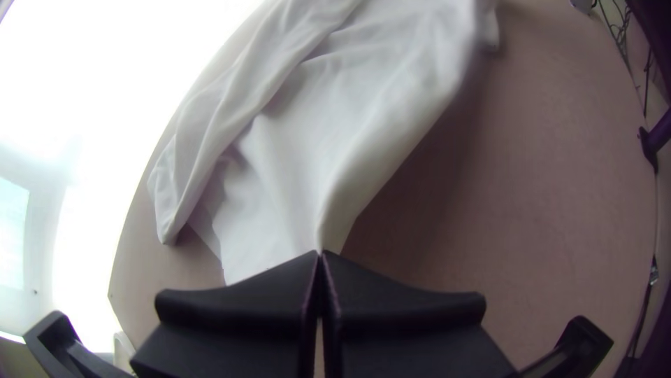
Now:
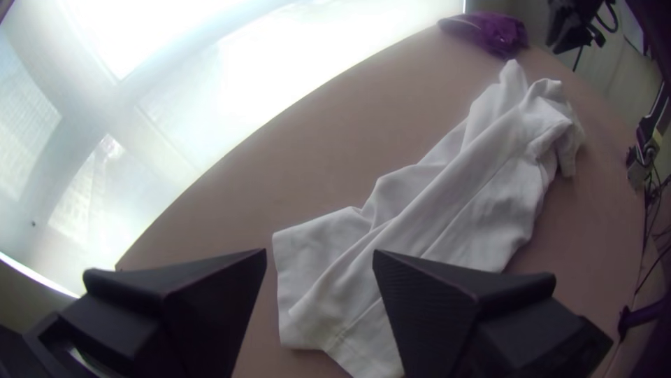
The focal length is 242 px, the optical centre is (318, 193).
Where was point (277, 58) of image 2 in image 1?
[178, 52]
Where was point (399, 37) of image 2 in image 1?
out of view
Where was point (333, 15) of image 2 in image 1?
out of view
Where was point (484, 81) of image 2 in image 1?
out of view
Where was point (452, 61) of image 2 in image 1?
out of view
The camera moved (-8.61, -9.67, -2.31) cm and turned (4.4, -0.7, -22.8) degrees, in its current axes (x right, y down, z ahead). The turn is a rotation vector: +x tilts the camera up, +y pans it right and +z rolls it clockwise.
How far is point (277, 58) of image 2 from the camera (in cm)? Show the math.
Same point in image 1: (178, 52)
Lens distortion: too large to triangulate
Depth by eye ≈ 49.0 cm
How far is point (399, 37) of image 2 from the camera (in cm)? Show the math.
Same point in image 1: out of view, so can't triangulate
Depth by eye ≈ 58.2 cm
